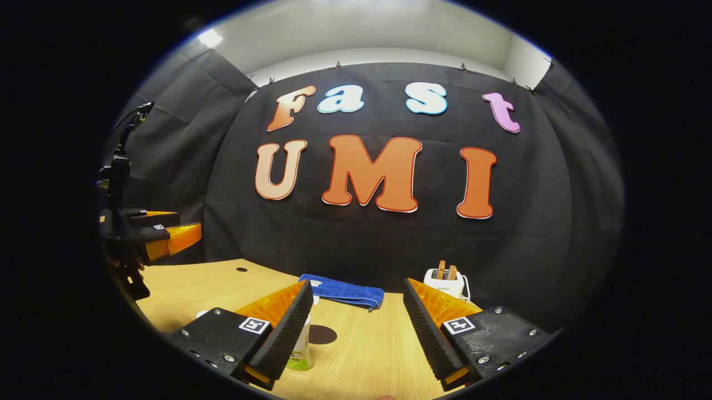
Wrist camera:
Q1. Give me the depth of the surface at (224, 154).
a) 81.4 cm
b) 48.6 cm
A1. a

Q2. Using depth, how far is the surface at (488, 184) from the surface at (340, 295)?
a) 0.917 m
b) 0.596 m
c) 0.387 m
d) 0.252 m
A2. b

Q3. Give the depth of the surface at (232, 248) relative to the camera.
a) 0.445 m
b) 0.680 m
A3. b

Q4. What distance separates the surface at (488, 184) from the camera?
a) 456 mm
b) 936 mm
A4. a

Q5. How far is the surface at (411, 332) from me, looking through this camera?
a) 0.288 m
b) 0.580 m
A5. a

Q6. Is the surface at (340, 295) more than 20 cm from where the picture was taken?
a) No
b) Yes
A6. b

